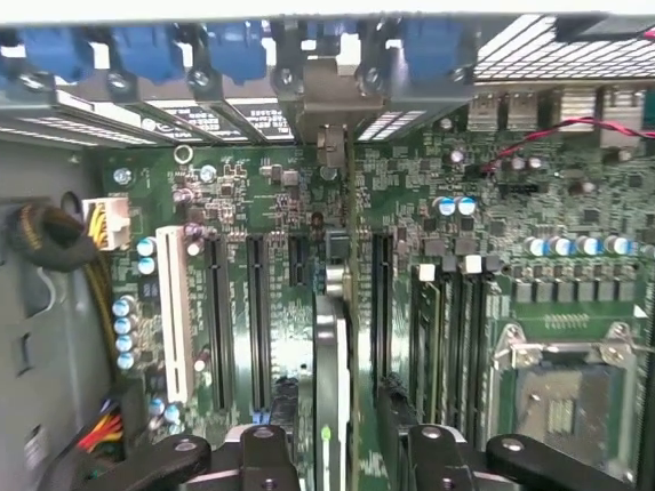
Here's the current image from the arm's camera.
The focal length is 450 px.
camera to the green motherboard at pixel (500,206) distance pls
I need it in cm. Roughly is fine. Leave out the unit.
22
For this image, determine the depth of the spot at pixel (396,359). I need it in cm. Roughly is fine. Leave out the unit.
23
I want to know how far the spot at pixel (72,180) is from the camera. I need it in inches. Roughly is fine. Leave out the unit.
8
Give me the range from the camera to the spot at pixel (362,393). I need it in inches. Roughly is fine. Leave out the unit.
9
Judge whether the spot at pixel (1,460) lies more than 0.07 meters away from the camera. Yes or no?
yes
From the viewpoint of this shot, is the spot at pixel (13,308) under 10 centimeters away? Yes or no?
no
